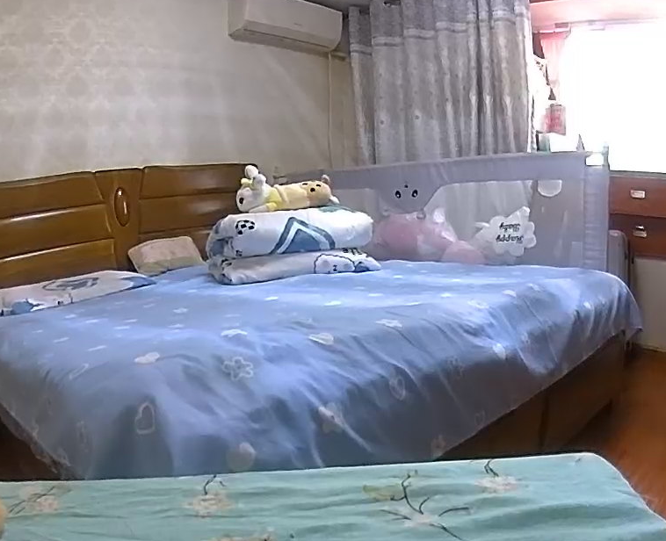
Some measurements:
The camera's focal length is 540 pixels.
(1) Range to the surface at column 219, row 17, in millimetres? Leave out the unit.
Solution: 2960
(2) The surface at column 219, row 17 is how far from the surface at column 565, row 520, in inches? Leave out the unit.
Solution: 126.1
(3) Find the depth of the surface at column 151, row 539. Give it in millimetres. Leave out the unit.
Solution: 393
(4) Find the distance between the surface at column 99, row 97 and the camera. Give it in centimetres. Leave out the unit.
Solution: 246.6
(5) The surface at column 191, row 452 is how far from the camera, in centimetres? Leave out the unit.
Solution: 58.5
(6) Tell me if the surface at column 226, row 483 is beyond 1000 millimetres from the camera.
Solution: No
